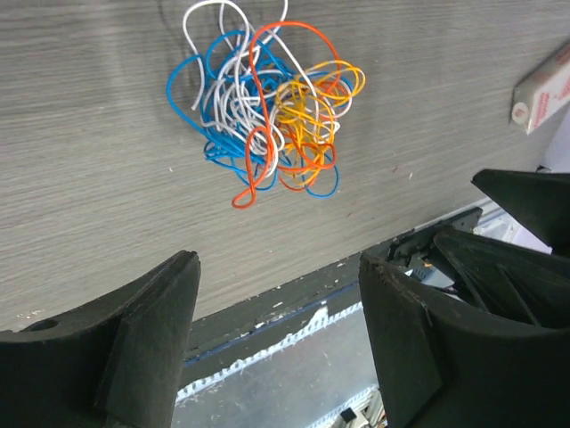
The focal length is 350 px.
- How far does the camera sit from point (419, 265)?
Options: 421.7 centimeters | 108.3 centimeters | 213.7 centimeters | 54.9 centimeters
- 54.9 centimeters
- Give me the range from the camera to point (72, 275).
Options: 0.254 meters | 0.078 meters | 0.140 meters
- 0.254 meters
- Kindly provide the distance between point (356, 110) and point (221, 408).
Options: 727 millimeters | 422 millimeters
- 422 millimeters
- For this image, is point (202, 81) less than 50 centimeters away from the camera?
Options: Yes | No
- Yes
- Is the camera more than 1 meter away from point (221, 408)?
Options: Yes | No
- No
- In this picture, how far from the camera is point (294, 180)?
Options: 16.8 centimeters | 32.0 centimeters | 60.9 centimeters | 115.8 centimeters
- 32.0 centimeters
